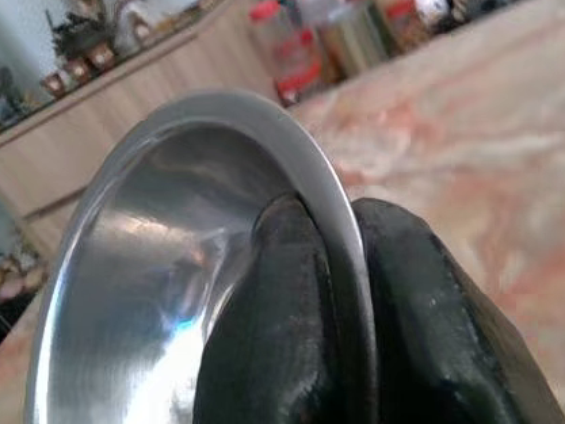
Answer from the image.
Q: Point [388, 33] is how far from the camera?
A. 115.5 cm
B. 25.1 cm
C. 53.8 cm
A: A
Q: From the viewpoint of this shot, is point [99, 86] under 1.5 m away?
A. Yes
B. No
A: A
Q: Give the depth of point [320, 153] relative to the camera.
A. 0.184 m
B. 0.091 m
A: B
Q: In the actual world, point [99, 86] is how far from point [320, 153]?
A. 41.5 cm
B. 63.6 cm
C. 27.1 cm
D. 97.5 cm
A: D
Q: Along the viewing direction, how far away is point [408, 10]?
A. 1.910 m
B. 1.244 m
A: B
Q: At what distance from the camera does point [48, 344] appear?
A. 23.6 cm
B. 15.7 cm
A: B
